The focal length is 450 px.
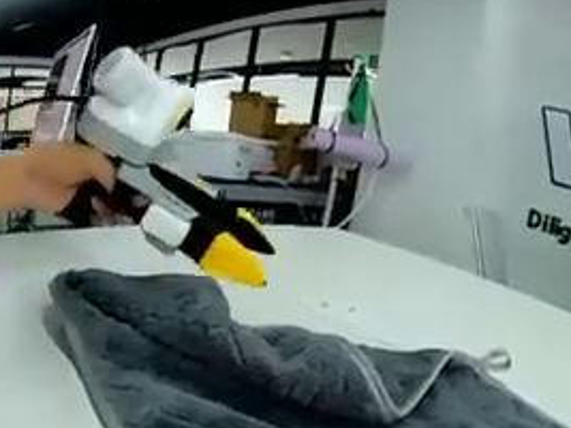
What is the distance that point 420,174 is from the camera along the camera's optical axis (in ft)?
8.746

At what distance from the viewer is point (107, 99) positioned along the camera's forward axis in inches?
12.51

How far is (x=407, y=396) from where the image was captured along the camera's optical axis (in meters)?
0.312

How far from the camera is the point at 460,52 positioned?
249.2cm

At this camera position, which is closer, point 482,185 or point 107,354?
point 107,354

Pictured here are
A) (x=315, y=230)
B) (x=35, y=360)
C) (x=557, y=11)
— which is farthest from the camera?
(x=557, y=11)

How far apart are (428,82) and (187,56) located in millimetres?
3054

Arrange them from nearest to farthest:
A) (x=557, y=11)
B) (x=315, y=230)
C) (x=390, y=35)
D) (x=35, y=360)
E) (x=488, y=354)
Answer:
(x=35, y=360)
(x=488, y=354)
(x=315, y=230)
(x=557, y=11)
(x=390, y=35)

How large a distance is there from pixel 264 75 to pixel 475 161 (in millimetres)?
2252

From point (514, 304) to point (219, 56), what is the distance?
4.285 meters

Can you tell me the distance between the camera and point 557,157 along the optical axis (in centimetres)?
209.4

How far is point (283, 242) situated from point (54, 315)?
55.6cm

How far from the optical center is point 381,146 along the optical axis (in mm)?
2761

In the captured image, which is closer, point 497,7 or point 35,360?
point 35,360

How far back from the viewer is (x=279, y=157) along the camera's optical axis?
2.738 metres

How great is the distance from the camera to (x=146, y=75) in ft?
1.047

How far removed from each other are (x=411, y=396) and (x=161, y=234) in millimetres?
222

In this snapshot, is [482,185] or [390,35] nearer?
[482,185]

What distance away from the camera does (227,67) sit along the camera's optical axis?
14.333 ft

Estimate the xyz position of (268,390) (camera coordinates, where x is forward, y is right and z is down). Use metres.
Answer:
(0.287, -0.011, 0.119)

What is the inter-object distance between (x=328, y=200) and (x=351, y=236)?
1571 mm

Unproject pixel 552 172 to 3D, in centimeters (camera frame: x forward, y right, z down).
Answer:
(210.7, 140.9, -30.4)

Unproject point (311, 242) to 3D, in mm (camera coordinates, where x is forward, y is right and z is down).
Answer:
(965, 55, 62)
